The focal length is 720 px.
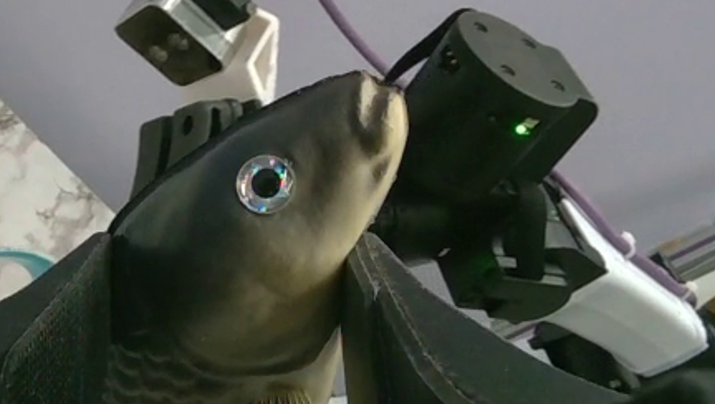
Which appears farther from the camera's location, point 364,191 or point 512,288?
point 512,288

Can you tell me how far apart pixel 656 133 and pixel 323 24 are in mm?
370

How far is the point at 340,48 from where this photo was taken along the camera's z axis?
0.73 m

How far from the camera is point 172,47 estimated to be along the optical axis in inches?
11.12

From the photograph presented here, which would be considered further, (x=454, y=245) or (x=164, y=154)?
(x=454, y=245)

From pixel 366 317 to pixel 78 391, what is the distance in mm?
43

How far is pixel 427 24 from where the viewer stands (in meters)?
0.72

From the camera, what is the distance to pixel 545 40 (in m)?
0.73

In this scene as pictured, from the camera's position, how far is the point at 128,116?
0.75m

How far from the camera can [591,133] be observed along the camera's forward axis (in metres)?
0.79

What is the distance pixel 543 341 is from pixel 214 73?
37.0 centimetres

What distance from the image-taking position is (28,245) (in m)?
0.61

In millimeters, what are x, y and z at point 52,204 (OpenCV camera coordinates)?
(-298, 3, 667)

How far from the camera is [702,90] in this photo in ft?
2.53

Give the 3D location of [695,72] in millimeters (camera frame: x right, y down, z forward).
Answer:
(335, -132, 759)

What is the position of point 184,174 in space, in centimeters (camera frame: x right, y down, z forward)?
(-3.2, -0.5, 13.0)

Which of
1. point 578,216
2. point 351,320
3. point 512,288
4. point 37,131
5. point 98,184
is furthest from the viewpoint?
point 98,184

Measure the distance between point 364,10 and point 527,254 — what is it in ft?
1.40

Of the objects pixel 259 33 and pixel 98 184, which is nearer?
pixel 259 33

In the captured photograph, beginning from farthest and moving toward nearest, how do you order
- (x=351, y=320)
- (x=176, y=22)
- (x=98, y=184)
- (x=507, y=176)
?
(x=98, y=184), (x=507, y=176), (x=176, y=22), (x=351, y=320)

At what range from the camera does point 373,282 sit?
4.48 inches

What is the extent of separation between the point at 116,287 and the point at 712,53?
75.0 cm
